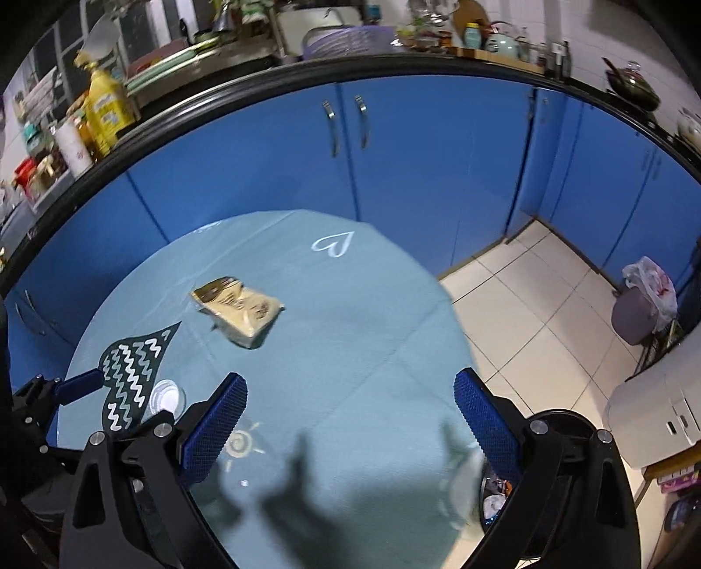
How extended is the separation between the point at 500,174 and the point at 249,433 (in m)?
0.988

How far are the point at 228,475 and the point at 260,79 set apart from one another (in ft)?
1.691

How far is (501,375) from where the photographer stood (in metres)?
0.751

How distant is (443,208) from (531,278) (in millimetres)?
588

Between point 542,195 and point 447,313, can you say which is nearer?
point 447,313

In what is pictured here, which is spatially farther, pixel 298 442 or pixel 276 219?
pixel 276 219

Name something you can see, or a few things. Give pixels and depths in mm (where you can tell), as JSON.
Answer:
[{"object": "small clear plastic lid", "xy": [165, 396]}, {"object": "round teal-clothed table", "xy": [359, 333], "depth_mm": 230}, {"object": "white appliance", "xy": [657, 412]}, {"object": "white bag", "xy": [659, 287]}, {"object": "crumpled tan carton", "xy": [239, 310], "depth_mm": 232}, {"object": "black trash bin", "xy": [565, 486]}]

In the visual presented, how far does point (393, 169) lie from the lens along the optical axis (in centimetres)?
54.6

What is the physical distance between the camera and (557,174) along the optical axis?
90.4 centimetres

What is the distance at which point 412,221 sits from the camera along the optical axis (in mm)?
701

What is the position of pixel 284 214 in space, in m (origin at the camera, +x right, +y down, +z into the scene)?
(-0.095, -0.120, 0.369)

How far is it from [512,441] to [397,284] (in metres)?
0.205

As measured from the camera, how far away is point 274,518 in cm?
13.9

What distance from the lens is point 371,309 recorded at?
0.244 m

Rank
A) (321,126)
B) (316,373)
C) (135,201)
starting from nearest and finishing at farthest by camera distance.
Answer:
(316,373) → (135,201) → (321,126)

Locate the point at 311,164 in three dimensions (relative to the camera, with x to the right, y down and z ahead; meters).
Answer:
(-0.070, -0.243, 0.449)

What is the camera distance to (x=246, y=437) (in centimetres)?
18.1

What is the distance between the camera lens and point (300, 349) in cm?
22.7
